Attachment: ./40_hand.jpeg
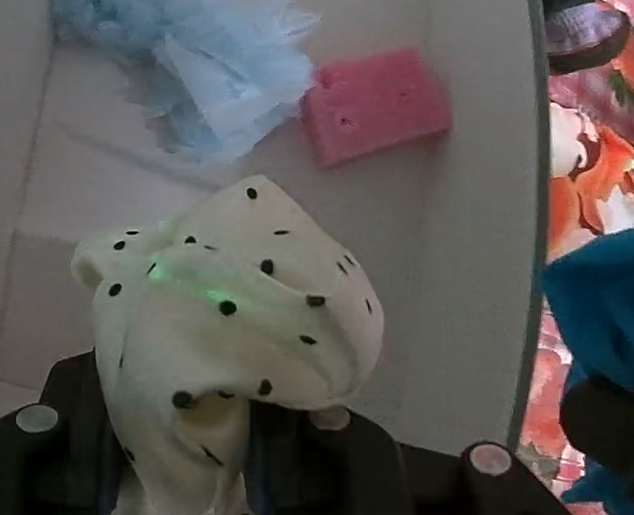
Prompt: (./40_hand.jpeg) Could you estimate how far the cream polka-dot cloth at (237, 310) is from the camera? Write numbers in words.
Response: Seventy-seven millimetres.

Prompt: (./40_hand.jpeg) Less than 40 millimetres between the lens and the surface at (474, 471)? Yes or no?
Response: No.

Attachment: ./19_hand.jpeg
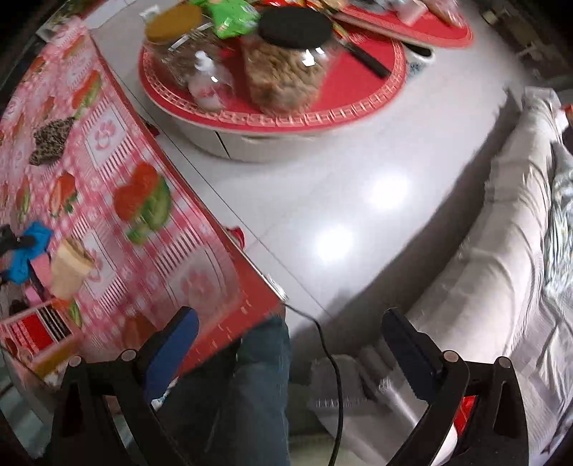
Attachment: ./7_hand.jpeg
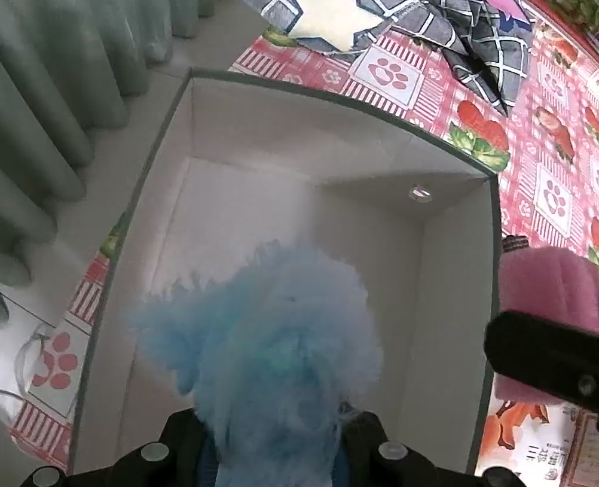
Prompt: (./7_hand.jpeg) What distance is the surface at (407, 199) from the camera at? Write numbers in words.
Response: Two hundred seventy-seven millimetres.

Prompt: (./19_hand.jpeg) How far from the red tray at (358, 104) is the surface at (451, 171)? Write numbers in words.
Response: Seven hundred seventy millimetres.

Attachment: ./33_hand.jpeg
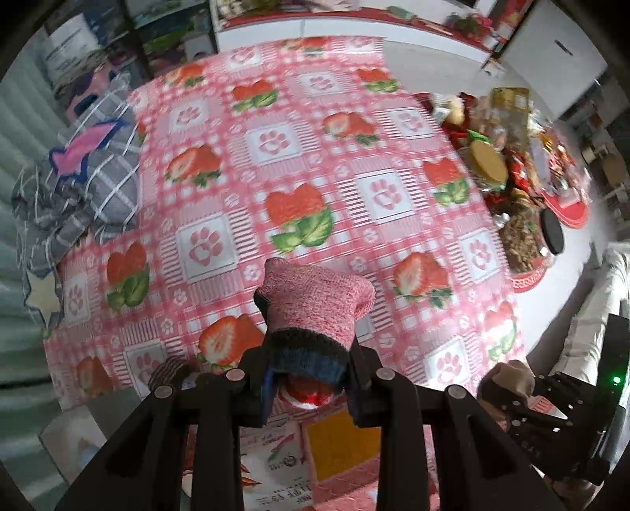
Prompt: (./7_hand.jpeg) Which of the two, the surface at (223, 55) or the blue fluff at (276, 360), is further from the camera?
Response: The surface at (223, 55).

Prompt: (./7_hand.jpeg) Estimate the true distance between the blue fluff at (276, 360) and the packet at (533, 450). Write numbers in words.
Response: Two hundred forty-eight millimetres.

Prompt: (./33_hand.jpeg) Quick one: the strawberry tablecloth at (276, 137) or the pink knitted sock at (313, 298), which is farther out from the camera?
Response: The strawberry tablecloth.

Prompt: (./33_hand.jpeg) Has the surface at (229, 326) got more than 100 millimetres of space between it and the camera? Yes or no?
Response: Yes.

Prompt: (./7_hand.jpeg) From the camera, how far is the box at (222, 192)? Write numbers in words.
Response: Two hundred sixty-six millimetres.

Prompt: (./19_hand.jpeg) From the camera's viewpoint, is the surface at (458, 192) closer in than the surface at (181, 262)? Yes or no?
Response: No.

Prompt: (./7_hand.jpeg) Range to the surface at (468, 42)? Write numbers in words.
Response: Three hundred sixty-nine millimetres.

